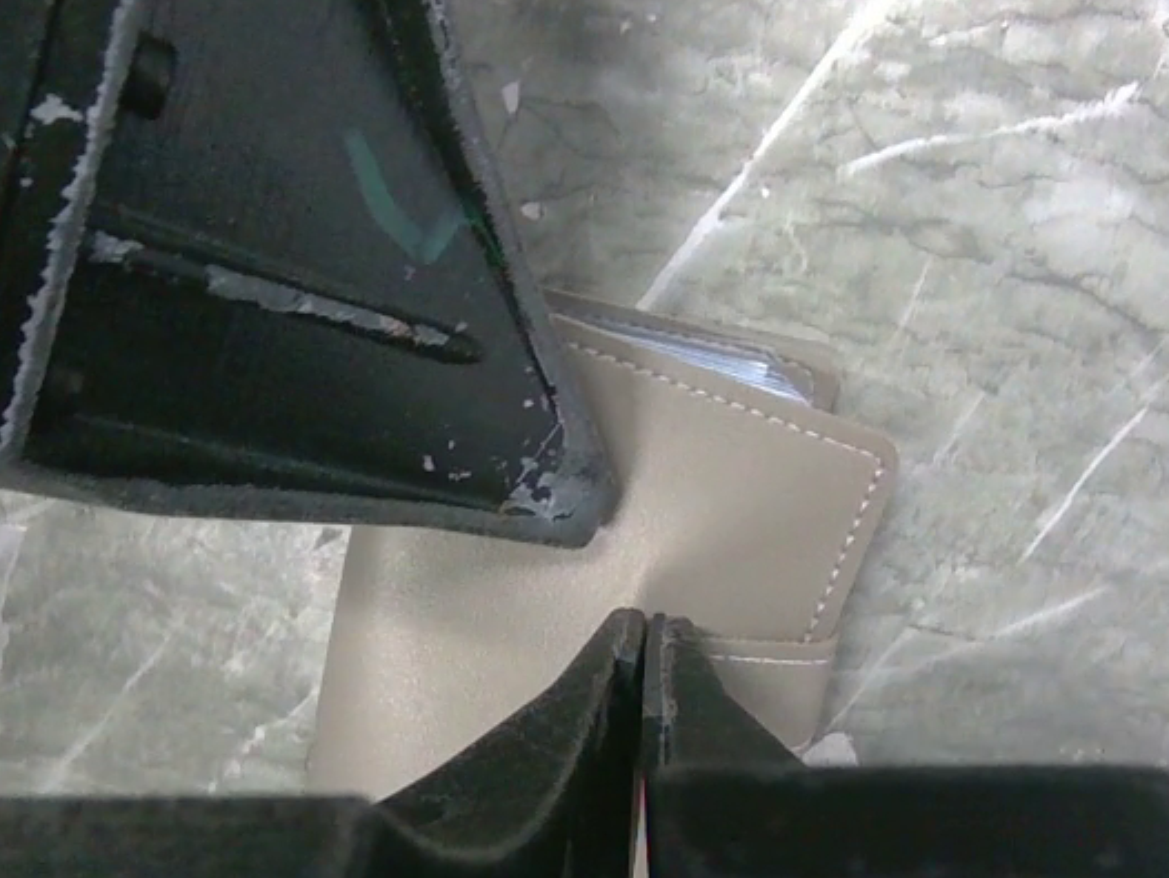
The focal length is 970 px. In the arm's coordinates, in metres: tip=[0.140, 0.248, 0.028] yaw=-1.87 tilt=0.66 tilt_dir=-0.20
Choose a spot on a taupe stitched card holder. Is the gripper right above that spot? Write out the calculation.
Taupe stitched card holder: at (730, 543)
Spot straight below the gripper: (665, 600)
Gap right in the image ≈ 0.011 m
Gap up in the image ≈ 0.014 m
Image right, in the arm's axes = (cos(yaw), sin(yaw)) = (cos(-1.87), sin(-1.87)) = (-0.295, -0.956)
Image up, in the arm's axes = (-sin(yaw), cos(yaw)) = (0.956, -0.295)
Move = gap right × image right + gap up × image up = 0.011 × (-0.295, -0.956) + 0.014 × (0.956, -0.295) = (0.010, -0.015) m
Target = tip + move = (0.140, 0.248) + (0.010, -0.015) = (0.150, 0.233) m
Distance to move = √(0.010² + (-0.015)²) = 0.018 m
Lined up (within 0.02 m)? 0.018 < 0.02, so yes
